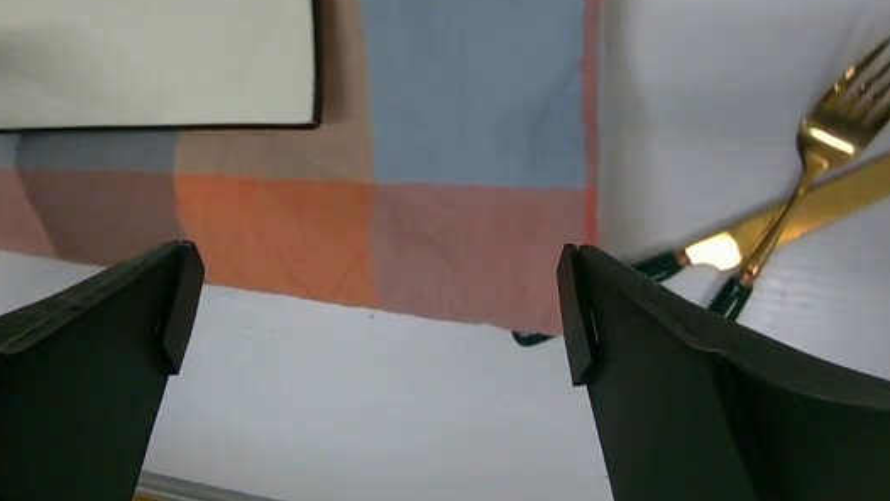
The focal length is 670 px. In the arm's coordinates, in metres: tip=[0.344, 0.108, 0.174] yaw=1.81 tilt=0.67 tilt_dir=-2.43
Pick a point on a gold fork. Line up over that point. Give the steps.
Gold fork: pixel (855, 109)
Spot straight below the gripper: (507, 130)
Gap right in the image ≈ 0.128 m
Gap up in the image ≈ 0.014 m
Image right, in the arm's axes = (cos(yaw), sin(yaw)) = (cos(1.81), sin(1.81)) = (-0.237, 0.972)
Image up, in the arm's axes = (-sin(yaw), cos(yaw)) = (-0.972, -0.237)
Move = gap right · image right + gap up · image up = 0.128 · (-0.237, 0.972) + 0.014 · (-0.972, -0.237) = (-0.044, 0.121) m
Goal = tip + move = (0.344, 0.108) + (-0.044, 0.121) = (0.300, 0.229) m
Length of the move = √((-0.044)² + 0.121²) = 0.129 m
Already lined up (within 0.02 m)? 0.129 ≥ 0.02, so no
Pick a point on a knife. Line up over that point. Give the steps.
Knife: pixel (867, 185)
Spot straight below the gripper: (507, 130)
Gap right in the image ≈ 0.137 m
Gap up in the image ≈ -0.016 m
Image right, in the arm's axes = (cos(yaw), sin(yaw)) = (cos(1.81), sin(1.81)) = (-0.237, 0.972)
Image up, in the arm's axes = (-sin(yaw), cos(yaw)) = (-0.972, -0.237)
Move = gap right · image right + gap up · image up = 0.137 · (-0.237, 0.972) + (-0.016) · (-0.972, -0.237) = (-0.017, 0.137) m
Goal = tip + move = (0.344, 0.108) + (-0.017, 0.137) = (0.327, 0.245) m
Length of the move = √((-0.017)² + 0.137²) = 0.138 m
Already lined up (within 0.02 m)? 0.138 ≥ 0.02, so no
